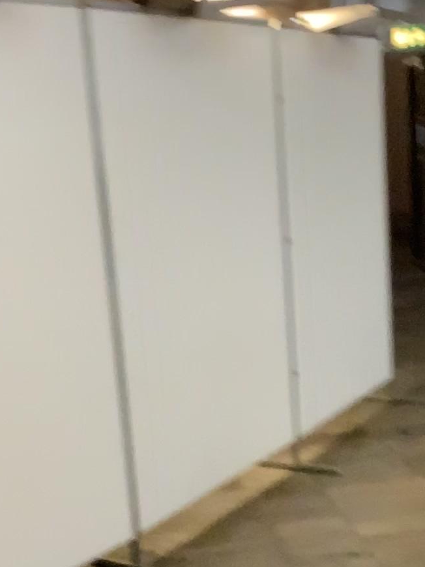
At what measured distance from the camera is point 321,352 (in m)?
4.95

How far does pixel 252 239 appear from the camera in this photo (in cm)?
437

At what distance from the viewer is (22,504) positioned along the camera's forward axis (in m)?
3.27

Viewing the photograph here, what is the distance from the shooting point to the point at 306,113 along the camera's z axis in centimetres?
480

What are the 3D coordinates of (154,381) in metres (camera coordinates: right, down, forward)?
(-0.21, 0.36, 3.79)

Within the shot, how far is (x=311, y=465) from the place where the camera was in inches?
185

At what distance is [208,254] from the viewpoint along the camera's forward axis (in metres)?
4.08

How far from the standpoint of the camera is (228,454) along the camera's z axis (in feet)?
14.0

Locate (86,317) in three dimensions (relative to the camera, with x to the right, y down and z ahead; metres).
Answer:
(-0.42, 0.12, 3.49)

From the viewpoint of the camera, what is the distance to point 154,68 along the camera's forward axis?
150 inches

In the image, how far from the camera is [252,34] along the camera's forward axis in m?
4.40
